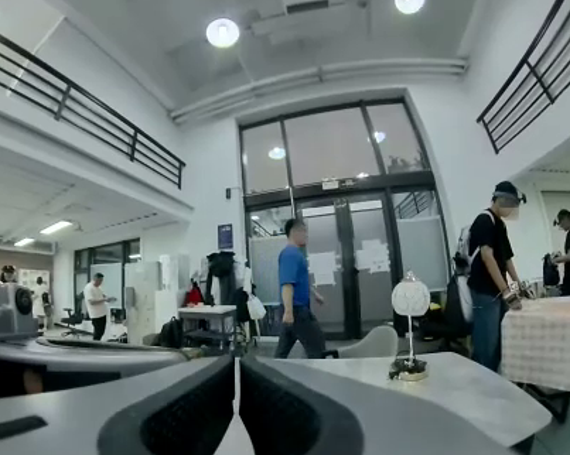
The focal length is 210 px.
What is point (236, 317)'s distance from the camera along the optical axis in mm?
2949

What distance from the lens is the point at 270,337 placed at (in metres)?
3.473

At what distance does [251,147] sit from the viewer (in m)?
4.387

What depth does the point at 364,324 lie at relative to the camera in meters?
3.302

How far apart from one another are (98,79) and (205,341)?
4.402 metres

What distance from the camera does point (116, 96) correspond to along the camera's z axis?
2.461 m

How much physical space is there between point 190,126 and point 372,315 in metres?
5.220

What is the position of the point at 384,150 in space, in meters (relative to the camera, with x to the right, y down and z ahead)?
(1.878, -1.449, 3.937)

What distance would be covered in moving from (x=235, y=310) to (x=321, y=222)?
2.102 metres

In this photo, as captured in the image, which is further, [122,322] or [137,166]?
[122,322]

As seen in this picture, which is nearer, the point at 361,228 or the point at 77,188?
the point at 77,188

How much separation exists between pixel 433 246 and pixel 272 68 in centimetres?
444.4

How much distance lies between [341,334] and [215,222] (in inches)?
114.95

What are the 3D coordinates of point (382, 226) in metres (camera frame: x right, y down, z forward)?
(1.660, -0.033, 3.618)

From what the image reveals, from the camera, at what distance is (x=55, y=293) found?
11.943 ft

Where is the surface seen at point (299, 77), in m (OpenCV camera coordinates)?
(0.364, -2.835, 3.730)

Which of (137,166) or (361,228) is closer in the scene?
(137,166)

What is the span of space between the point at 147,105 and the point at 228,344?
14.674 ft

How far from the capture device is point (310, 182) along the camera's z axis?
12.993ft

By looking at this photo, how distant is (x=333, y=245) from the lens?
12.063 feet

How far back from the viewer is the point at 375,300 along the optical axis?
3357 mm
